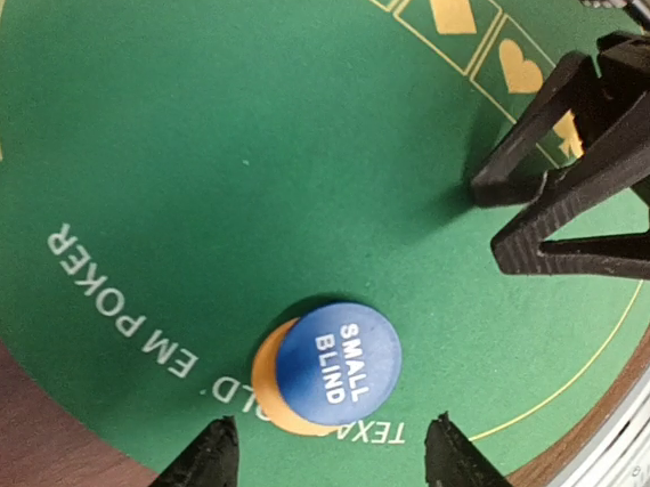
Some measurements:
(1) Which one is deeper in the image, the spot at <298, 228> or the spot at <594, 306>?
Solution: the spot at <594, 306>
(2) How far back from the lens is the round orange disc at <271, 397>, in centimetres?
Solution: around 13.4 cm
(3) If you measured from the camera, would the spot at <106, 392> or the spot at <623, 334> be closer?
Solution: the spot at <106, 392>
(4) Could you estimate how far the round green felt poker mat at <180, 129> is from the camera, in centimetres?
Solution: around 12.6 cm
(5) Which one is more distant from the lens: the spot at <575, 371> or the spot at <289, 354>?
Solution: the spot at <575, 371>
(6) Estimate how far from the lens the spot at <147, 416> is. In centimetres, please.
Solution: around 12.4 cm
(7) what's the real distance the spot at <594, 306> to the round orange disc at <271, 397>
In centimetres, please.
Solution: around 18.5 cm
